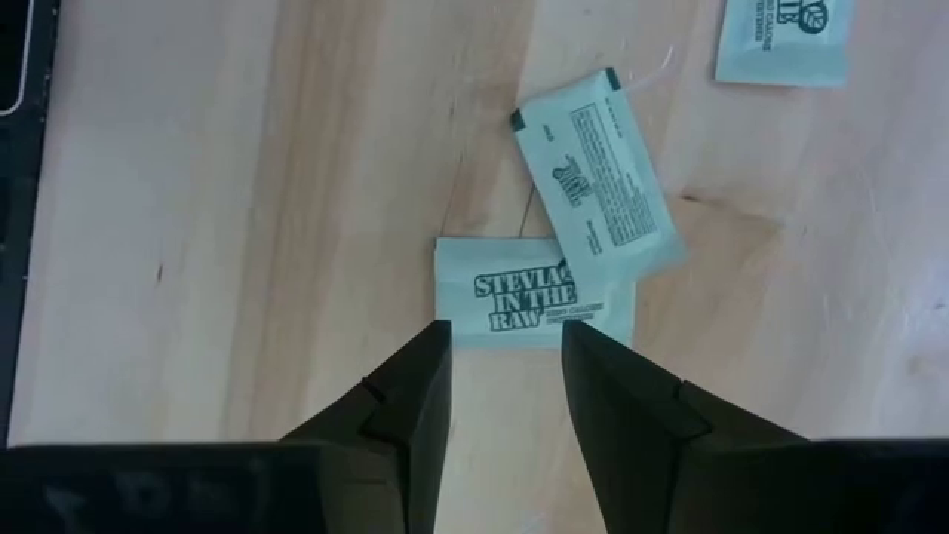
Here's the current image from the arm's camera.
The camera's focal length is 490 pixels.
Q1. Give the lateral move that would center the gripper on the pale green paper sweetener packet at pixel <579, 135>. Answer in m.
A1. right: 0.022 meters

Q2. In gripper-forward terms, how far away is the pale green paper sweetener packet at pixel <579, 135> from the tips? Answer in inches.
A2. 2.2 inches

